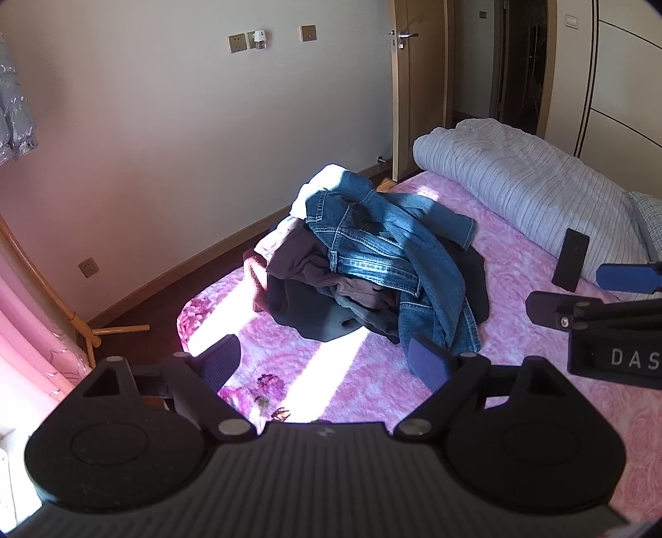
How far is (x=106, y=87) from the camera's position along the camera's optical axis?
0.859 meters

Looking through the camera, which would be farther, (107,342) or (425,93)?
(425,93)

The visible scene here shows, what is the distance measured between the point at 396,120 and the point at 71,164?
1885 mm

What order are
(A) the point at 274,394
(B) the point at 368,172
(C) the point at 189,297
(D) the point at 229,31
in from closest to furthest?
1. (A) the point at 274,394
2. (D) the point at 229,31
3. (C) the point at 189,297
4. (B) the point at 368,172

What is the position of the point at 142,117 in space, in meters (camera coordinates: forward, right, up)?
(1.048, -0.802, 0.673)

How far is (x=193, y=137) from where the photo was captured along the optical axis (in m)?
1.268

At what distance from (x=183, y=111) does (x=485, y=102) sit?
3219 mm

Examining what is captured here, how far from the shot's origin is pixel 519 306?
24.34 inches

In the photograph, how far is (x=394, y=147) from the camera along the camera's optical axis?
2001 millimetres

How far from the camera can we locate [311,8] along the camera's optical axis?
1231 mm

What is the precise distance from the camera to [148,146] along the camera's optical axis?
1.138 meters

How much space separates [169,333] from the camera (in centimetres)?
130.8

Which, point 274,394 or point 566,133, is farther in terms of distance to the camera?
point 566,133

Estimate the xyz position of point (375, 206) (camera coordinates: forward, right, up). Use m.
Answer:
(0.726, 0.116, 0.159)

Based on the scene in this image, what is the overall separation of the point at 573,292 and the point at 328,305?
0.640 m

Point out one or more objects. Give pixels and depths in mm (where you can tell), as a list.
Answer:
- black phone [571, 261]: 623 mm
- pink bedspread [356, 377]: 532 mm
- blue denim jacket [385, 248]: 609 mm
- rolled striped duvet [526, 186]: 739 mm
- pink curtain [25, 331]

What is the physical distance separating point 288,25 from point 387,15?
0.795m

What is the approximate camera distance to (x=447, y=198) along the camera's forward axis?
3.018 ft
